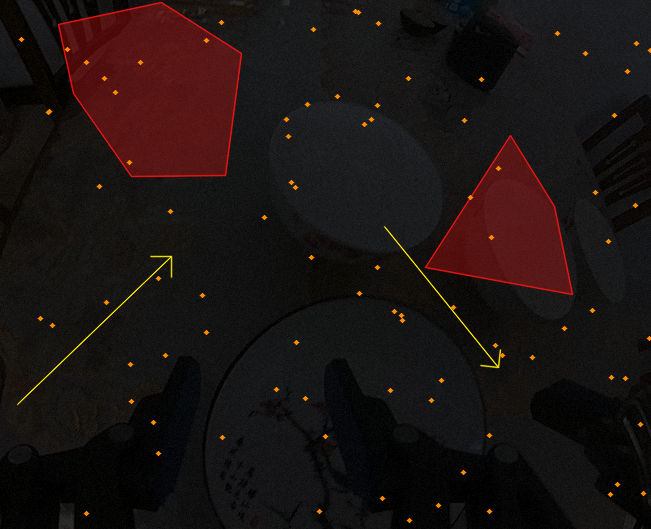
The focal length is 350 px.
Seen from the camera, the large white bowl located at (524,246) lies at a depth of 0.298 m.
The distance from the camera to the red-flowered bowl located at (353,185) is 0.275 m.
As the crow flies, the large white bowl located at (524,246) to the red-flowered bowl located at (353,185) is 0.179 m.
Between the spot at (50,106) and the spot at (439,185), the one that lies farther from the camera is the spot at (50,106).
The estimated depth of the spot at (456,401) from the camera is 0.214 m.
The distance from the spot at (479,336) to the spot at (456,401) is 0.088 m.
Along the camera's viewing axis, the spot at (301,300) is 0.248 m out.
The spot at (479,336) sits 0.284 m from the camera.
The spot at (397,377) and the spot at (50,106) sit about 0.875 m from each other.
